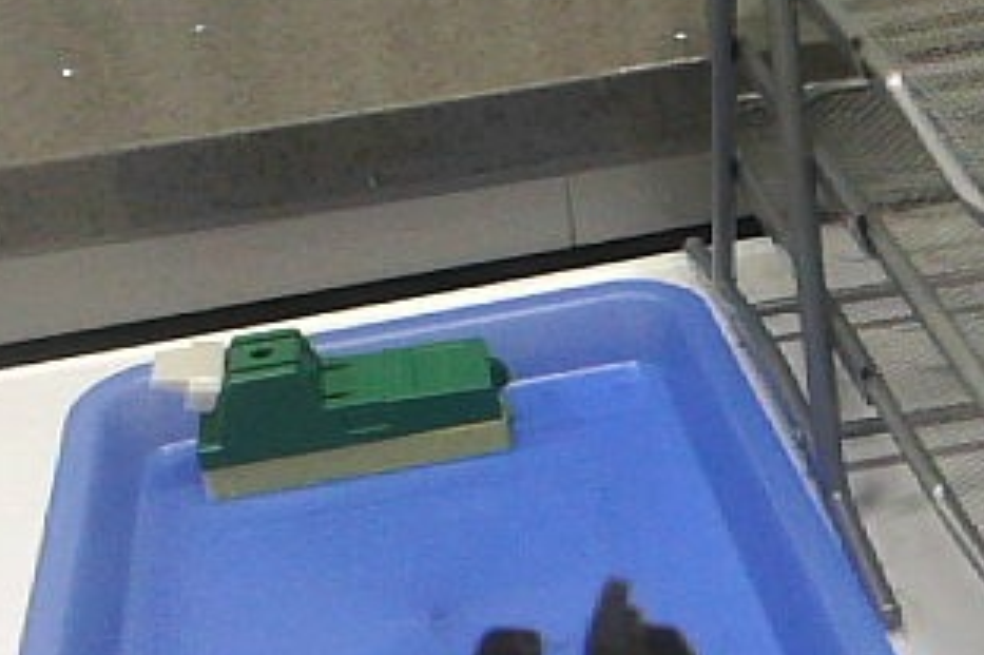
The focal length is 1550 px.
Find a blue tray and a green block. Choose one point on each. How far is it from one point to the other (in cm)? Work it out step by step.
Blue tray: pixel (188, 615), depth ≈ 53.5 cm
Green block: pixel (302, 416), depth ≈ 57.9 cm
Gap across the image ≈ 7.4 cm
Depth gap = 57.9 − 53.5 = 4.4 cm
Distance = √(gap across the image² + depth gap²) = √(7.4² + 4.4²) = 8.6 cm
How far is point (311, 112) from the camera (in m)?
0.68
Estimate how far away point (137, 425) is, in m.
0.61
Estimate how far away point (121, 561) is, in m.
0.56
